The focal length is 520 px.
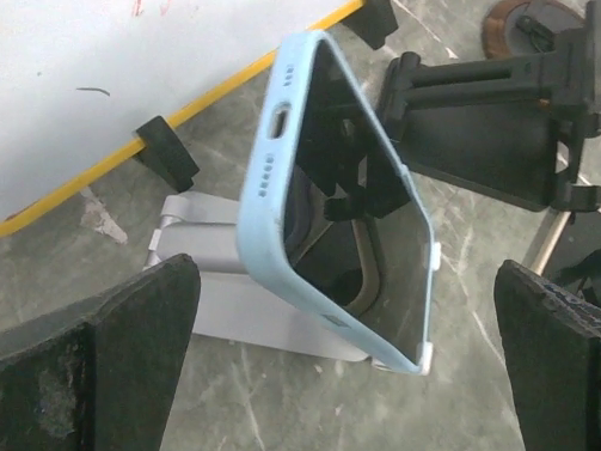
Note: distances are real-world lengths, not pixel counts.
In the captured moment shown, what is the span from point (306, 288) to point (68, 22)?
0.513 feet

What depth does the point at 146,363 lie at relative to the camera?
120 millimetres

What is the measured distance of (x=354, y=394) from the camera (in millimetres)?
246

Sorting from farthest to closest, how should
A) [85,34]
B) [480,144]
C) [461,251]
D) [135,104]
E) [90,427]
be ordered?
[480,144]
[461,251]
[135,104]
[85,34]
[90,427]

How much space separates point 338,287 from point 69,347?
76 mm

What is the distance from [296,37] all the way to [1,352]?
0.10 metres

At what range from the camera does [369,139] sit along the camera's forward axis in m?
0.17

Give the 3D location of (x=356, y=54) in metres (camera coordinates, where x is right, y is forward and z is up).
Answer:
(0.035, 0.313, 0.105)

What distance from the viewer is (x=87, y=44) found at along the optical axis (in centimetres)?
22.0

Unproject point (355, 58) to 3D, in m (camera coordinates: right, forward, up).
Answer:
(0.034, 0.312, 0.103)

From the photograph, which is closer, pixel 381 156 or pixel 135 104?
pixel 381 156

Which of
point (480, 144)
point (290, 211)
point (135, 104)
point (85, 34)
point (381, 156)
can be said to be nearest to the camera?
point (290, 211)

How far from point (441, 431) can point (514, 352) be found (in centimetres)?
13.8

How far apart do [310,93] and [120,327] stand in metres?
0.07

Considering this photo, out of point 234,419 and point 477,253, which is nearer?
point 234,419

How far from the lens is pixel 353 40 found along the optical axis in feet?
1.04

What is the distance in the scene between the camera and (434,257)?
25.4 centimetres

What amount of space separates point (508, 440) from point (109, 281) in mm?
206

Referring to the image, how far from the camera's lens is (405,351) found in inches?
8.40

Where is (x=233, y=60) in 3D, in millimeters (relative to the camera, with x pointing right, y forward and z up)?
(-33, 261, 82)

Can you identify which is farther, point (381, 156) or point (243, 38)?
point (243, 38)

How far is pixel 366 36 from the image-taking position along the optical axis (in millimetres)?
312

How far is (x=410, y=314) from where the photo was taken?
0.22 metres
